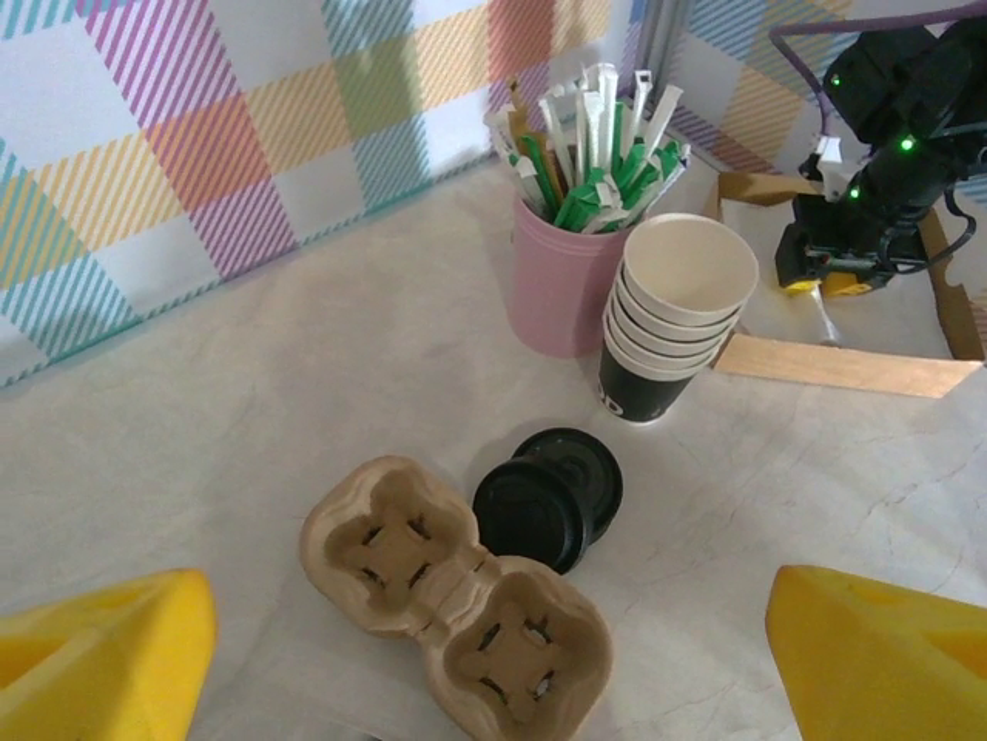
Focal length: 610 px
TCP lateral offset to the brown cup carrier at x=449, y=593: left by 2 centimeters
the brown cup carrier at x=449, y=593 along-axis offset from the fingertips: 22 centimeters
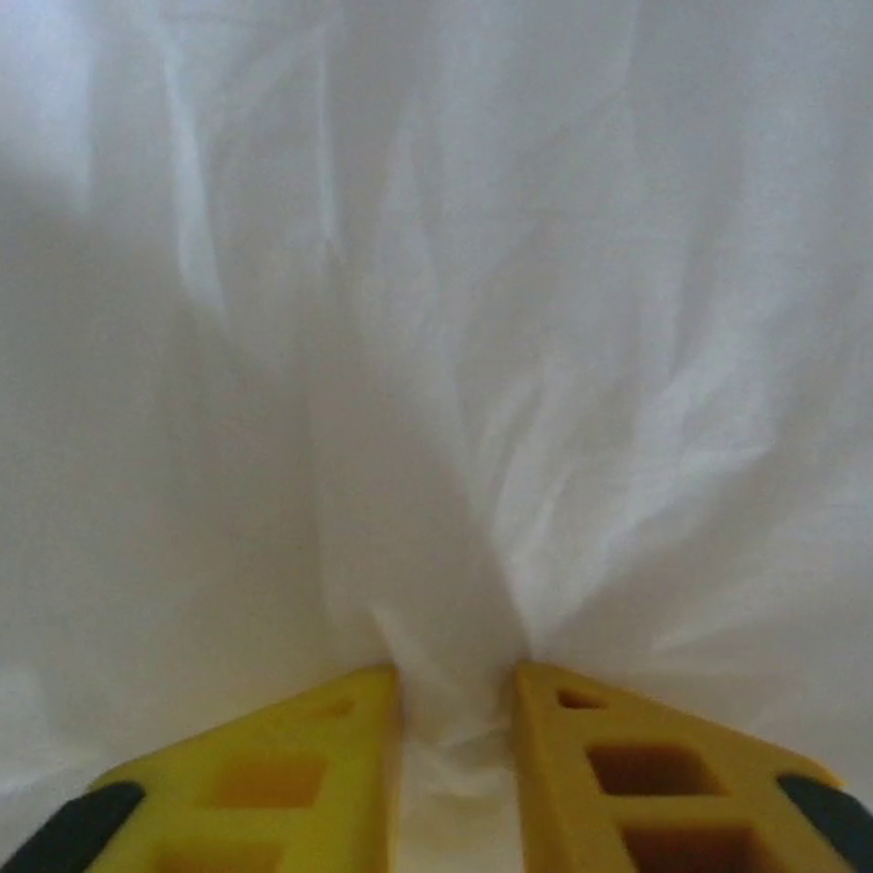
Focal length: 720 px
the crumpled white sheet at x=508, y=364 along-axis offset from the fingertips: 1 centimeter
